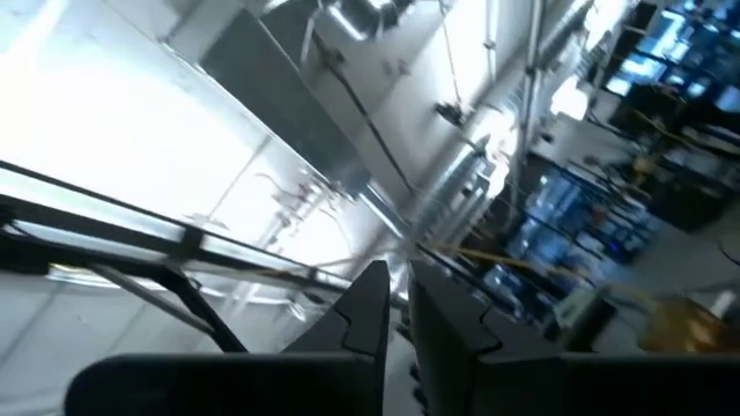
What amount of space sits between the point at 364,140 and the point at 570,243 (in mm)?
3265

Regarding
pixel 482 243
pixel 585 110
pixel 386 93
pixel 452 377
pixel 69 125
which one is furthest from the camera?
pixel 482 243

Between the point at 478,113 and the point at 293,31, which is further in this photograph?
the point at 478,113

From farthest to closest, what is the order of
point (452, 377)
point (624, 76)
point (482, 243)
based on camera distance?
point (482, 243) → point (624, 76) → point (452, 377)

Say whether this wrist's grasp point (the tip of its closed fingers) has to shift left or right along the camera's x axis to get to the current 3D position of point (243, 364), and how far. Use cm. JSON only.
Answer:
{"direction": "left", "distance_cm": 2.2}

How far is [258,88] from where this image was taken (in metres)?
2.03

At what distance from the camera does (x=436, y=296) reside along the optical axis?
8.2 cm

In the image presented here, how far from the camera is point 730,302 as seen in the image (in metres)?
0.69

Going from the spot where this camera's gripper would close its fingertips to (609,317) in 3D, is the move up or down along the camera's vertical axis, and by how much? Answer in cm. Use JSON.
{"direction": "down", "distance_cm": 28.6}

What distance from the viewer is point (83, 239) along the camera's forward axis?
125.5cm

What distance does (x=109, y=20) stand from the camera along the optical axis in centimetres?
172.3

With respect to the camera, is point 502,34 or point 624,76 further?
point 624,76

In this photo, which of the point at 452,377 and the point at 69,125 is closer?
the point at 452,377

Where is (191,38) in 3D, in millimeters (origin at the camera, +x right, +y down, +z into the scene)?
(-866, -847, 1817)

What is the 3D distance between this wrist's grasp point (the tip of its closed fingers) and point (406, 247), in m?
5.06

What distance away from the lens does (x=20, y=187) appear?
3.468ft

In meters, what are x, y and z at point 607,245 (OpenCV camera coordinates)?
(3.001, 0.428, 4.646)

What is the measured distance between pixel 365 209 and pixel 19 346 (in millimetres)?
2939

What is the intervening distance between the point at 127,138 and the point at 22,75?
0.51m

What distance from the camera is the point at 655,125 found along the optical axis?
4262mm

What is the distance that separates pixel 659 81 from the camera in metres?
4.22

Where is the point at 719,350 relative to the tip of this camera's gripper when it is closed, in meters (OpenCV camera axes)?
(0.407, 0.147, 0.331)

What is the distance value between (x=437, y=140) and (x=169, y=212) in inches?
123.93

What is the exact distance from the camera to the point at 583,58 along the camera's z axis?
4.83 meters

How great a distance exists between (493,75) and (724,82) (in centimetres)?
227.9

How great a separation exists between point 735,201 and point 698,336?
464.0cm

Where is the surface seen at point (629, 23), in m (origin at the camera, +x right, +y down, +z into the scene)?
(3.142, -2.257, 4.441)
